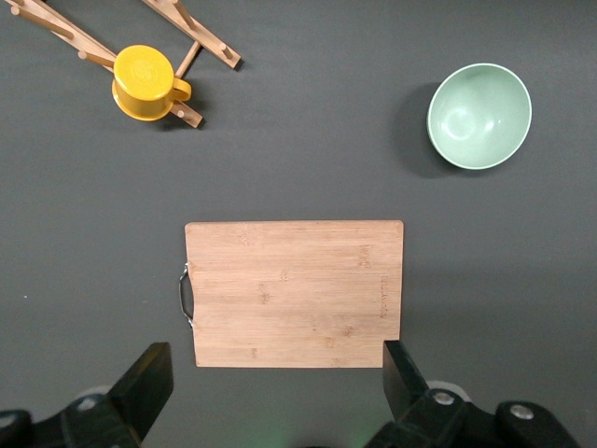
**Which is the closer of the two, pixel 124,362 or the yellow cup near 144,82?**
yellow cup near 144,82

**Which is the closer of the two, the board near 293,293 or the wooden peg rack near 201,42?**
wooden peg rack

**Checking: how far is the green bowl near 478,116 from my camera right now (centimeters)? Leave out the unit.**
51

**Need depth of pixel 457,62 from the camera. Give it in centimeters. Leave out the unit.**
51

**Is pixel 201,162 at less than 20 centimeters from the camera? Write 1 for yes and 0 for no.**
0

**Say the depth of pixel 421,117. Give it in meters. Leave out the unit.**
0.53

